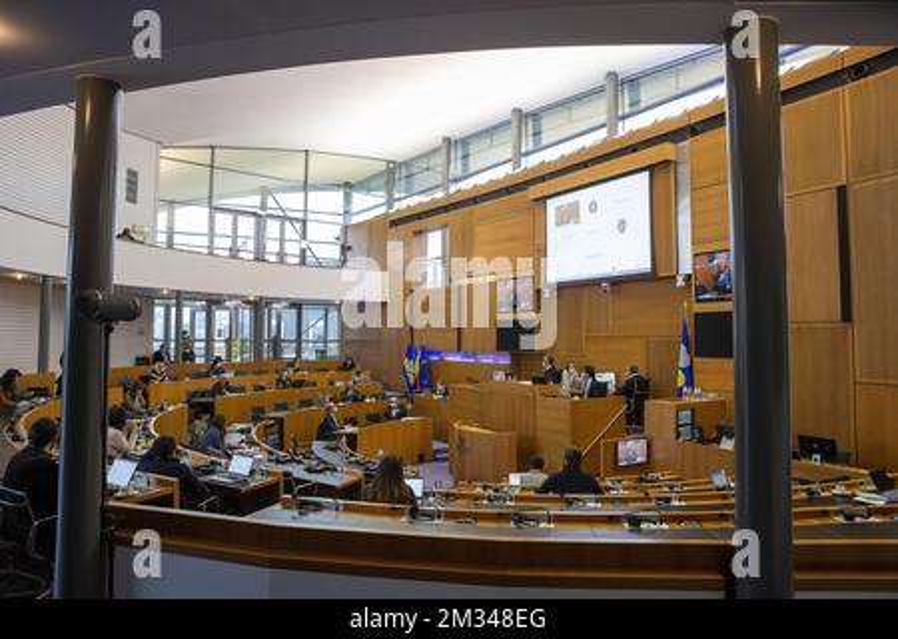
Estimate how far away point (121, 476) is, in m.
4.039
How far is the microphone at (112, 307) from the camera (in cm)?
246.5
